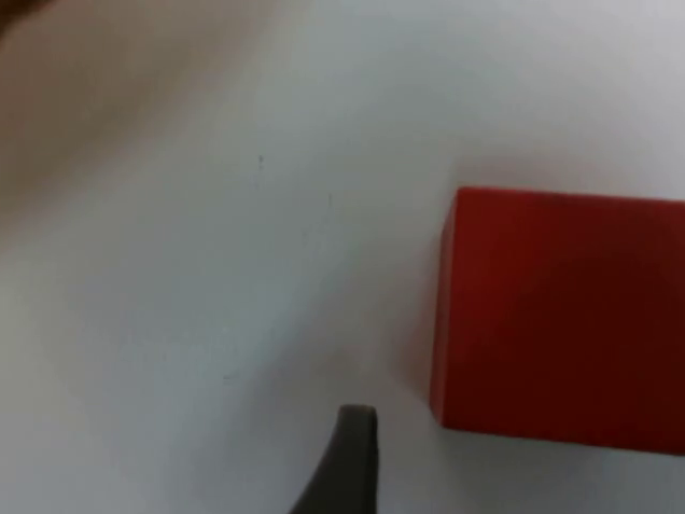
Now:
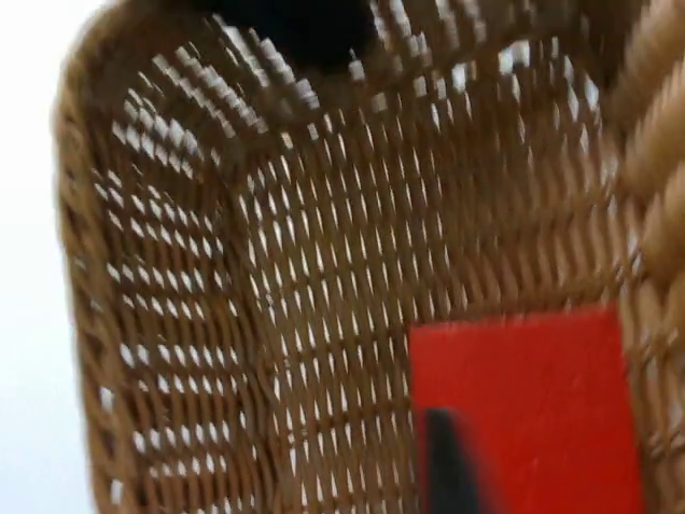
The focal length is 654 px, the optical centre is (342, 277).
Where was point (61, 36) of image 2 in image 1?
out of view
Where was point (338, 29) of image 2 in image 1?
out of view
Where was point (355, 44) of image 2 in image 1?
out of view
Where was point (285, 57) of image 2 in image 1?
out of view
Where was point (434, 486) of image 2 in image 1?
on the gripper
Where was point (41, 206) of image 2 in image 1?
out of view
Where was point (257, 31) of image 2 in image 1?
out of view
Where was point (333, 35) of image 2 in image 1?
out of view
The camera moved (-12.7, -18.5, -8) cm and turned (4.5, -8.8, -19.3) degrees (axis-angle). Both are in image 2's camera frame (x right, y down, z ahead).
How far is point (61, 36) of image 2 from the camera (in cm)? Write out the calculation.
In image 1: out of view, so can't triangulate
Depth by eye ≈ 40.6 cm
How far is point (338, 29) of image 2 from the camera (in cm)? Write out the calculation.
In image 1: out of view, so can't triangulate
Depth by eye ≈ 21.6 cm
